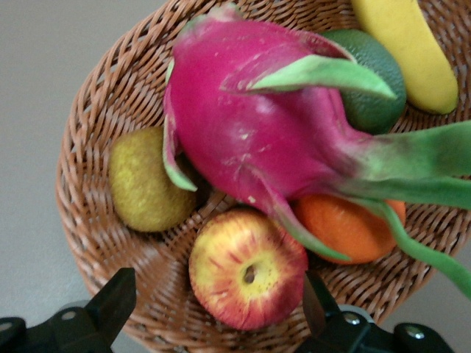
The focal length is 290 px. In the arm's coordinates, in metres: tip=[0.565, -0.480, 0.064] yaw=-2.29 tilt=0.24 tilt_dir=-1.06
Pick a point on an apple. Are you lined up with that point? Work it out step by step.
Apple: pixel (247, 266)
Going straight down, the gripper lands at: (219, 287)
Offset right in the image ≈ 0.016 m
Offset up in the image ≈ 0.012 m
Image right, in the arm's axes = (cos(yaw), sin(yaw)) = (cos(-2.29), sin(-2.29)) = (-0.659, -0.752)
Image up, in the arm's axes = (-sin(yaw), cos(yaw)) = (0.752, -0.659)
Move = offset right × image right + offset up × image up = 0.016 × (-0.659, -0.752) + 0.012 × (0.752, -0.659) = (-0.002, -0.020) m
Goal = tip + move = (0.565, -0.480) + (-0.002, -0.020) = (0.563, -0.500) m
Distance to move = √((-0.002)² + (-0.020)²) = 0.02010 m
Lined up (within 0.02 m)? 0.02010 ≥ 0.02, so no
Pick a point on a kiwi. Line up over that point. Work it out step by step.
Kiwi: pixel (149, 202)
Going straight down, the gripper lands at: (219, 287)
Offset right in the image ≈ -0.041 m
Offset up in the image ≈ 0.049 m
Image right, in the arm's axes = (cos(yaw), sin(yaw)) = (cos(-2.29), sin(-2.29)) = (-0.659, -0.752)
Image up, in the arm's axes = (-sin(yaw), cos(yaw)) = (0.752, -0.659)
Move = offset right × image right + offset up × image up = -0.041 × (-0.659, -0.752) + 0.049 × (0.752, -0.659) = (0.064, -0.001) m
Goal = tip + move = (0.565, -0.480) + (0.064, -0.001) = (0.629, -0.481) m
Distance to move = √(0.064² + (-0.001)²) = 0.064 m
Lined up before moving (within 0.02 m)? 0.064 ≥ 0.02, so no
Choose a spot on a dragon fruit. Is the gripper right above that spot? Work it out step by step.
Dragon fruit: pixel (255, 118)
Going straight down, the gripper lands at: (219, 287)
Offset right in the image ≈ 0.017 m
Offset up in the image ≈ 0.085 m
Image right, in the arm's axes = (cos(yaw), sin(yaw)) = (cos(-2.29), sin(-2.29)) = (-0.659, -0.752)
Image up, in the arm's axes = (-sin(yaw), cos(yaw)) = (0.752, -0.659)
Move = offset right × image right + offset up × image up = 0.017 × (-0.659, -0.752) + 0.085 × (0.752, -0.659) = (0.053, -0.069) m
Goal = tip + move = (0.565, -0.480) + (0.053, -0.069) = (0.618, -0.549) m
Distance to move = √(0.053² + (-0.069)²) = 0.087 m
Lined up (within 0.02 m)? 0.087 ≥ 0.02, so no
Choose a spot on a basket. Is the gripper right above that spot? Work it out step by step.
Basket: pixel (118, 99)
Going straight down, the gripper lands at: (219, 287)
Offset right in the image ≈ -0.065 m
Offset up in the image ≈ 0.118 m
Image right, in the arm's axes = (cos(yaw), sin(yaw)) = (cos(-2.29), sin(-2.29)) = (-0.659, -0.752)
Image up, in the arm's axes = (-sin(yaw), cos(yaw)) = (0.752, -0.659)
Move = offset right × image right + offset up × image up = -0.065 × (-0.659, -0.752) + 0.118 × (0.752, -0.659) = (0.132, -0.029) m
Goal = tip + move = (0.565, -0.480) + (0.132, -0.029) = (0.697, -0.509) m
Distance to move = √(0.132² + (-0.029)²) = 0.135 m
Lined up (within 0.02 m)? 0.135 ≥ 0.02, so no
